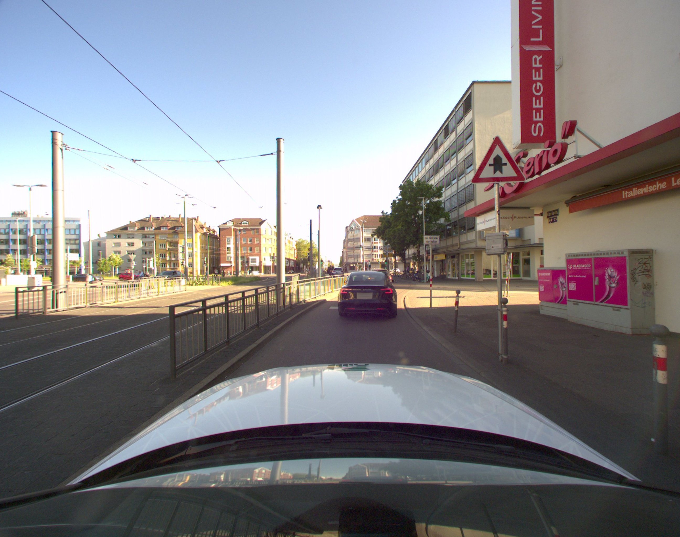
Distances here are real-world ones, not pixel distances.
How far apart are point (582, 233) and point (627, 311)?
2.34 metres

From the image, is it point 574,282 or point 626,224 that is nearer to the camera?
point 626,224

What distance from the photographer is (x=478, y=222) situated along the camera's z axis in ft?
29.8

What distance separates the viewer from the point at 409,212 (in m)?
27.2

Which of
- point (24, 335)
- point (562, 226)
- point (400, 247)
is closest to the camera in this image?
point (24, 335)

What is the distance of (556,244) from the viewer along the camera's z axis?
7.47 m

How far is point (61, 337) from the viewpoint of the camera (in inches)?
214

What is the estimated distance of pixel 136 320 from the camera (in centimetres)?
731

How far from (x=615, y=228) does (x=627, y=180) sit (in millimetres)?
1092

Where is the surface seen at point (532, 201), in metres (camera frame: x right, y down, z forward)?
(5.55, -1.90, 7.52)

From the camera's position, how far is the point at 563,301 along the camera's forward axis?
6884 mm

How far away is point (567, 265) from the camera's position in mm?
6522

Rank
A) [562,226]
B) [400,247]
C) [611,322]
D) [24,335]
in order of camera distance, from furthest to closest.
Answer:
[400,247] → [562,226] → [24,335] → [611,322]

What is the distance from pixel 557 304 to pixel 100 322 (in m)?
12.9

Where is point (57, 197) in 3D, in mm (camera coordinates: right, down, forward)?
(-10418, -2477, 9228)

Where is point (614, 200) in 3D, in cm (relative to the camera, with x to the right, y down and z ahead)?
(585, -142, 551)

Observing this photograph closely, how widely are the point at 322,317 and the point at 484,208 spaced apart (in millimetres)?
6290

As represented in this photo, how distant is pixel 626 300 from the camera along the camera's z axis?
5.22m

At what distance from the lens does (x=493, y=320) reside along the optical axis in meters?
6.83

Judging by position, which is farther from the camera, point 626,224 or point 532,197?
point 532,197

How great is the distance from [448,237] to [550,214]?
84.1ft

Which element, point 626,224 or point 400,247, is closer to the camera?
point 626,224

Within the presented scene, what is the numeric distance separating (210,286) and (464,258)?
25996 millimetres
